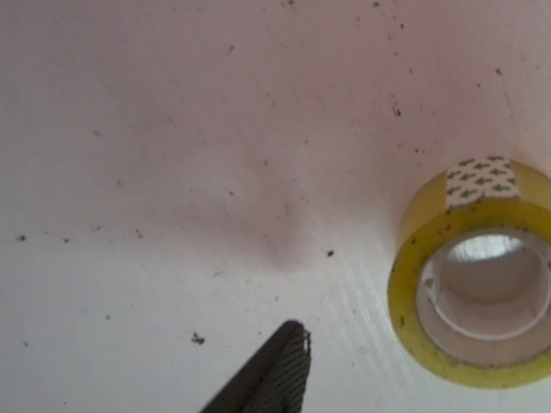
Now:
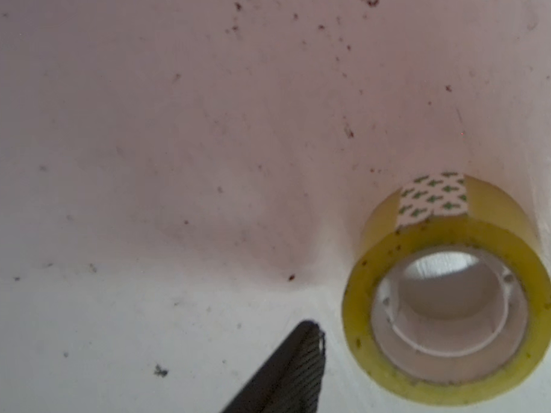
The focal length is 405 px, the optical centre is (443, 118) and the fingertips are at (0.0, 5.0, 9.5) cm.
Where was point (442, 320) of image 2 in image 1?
[480, 304]
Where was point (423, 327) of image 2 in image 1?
[462, 309]
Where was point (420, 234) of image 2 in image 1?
[470, 215]
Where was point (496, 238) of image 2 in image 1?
[546, 222]
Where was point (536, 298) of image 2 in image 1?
out of view
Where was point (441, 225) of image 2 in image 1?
[492, 206]
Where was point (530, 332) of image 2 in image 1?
out of view
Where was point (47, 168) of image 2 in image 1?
[100, 134]
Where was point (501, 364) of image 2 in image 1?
[542, 350]
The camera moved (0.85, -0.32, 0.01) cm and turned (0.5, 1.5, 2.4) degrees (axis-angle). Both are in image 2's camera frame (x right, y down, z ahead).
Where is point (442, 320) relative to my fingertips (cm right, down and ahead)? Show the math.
Match in image 1: (480, 304)
Lens distortion: small
Corrected for the turn = (480, 304) rotated by (-0.5, -1.5, -2.4) degrees = (477, 306)
Shift in x = 477 - 442 = 35 px
Pixels from centre = 477 - 443 = 34 px
Depth = (focal length * move right - pixels from centre * move ahead) / shift = (405 * 0.85 - 34 * 0.01) / 35 = (344.25 - 0.34) / 35 = 343.91 / 35 = 9.8 cm
Right of the camera ~ 0.0 cm
Down from the camera ~ 4.6 cm
Offset = (right, down, depth) - fingertips = (0.0, 4.6, 9.8) - (0.0, 5.0, 9.5) = (0.0, -0.4, 0.3) cm
Between the fingers? yes
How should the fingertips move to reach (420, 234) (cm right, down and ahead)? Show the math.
Match in image 1: (470, 215)
Lens distortion: small
Corrected for the turn = (470, 215) rotated by (-0.5, -1.5, -2.4) degrees = (464, 218)
Shift in x = 464 - 420 = 44 px
Pixels from centre = 464 - 443 = 21 px
Depth = (focal length * move right - pixels from centre * move ahead) / shift = (405 * 0.85 - 21 * 0.01) / 44 = (344.25 - 0.21) / 44 = 344.04 / 44 = 7.8 cm
Right of the camera ~ -0.5 cm
Down from the camera ~ 2.1 cm
Offset = (right, down, depth) - fingertips = (-0.5, 2.1, 7.8) - (0.0, 5.0, 9.5) = (-0.5, -2.9, -1.7) cm
Between the fingers? no
